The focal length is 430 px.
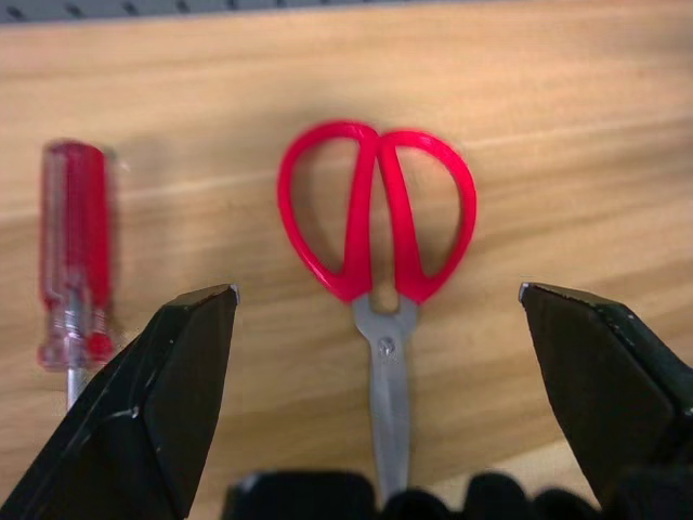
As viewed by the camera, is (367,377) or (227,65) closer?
(367,377)

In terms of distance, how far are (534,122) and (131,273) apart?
0.21m

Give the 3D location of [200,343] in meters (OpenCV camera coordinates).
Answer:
(-0.027, 0.016, 0.081)

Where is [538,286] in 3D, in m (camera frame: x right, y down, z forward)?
(0.046, 0.006, 0.101)

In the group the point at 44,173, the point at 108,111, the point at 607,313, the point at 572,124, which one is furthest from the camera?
the point at 572,124

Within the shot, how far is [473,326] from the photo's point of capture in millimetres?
180

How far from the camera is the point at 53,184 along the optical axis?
0.528 feet

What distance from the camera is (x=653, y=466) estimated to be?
0.06 meters

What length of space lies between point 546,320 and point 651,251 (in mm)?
151

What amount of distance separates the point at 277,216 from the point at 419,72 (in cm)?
11.3

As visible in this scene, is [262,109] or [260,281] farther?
[262,109]

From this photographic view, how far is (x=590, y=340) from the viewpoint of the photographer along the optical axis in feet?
0.25

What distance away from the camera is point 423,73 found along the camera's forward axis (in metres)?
0.23

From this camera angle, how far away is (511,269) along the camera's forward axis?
19.0cm

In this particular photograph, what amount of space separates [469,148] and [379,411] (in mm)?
131

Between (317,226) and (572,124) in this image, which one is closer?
(317,226)

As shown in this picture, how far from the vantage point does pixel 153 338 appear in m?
0.07

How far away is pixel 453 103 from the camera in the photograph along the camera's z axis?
22.0 centimetres

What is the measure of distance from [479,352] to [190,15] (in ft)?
0.71

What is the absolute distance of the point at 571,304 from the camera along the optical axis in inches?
3.31

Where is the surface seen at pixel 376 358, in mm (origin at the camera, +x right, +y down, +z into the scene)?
(12, 38, 167)

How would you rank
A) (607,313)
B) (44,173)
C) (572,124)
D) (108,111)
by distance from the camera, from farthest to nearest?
(572,124)
(108,111)
(44,173)
(607,313)

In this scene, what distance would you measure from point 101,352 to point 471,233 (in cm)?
15.4
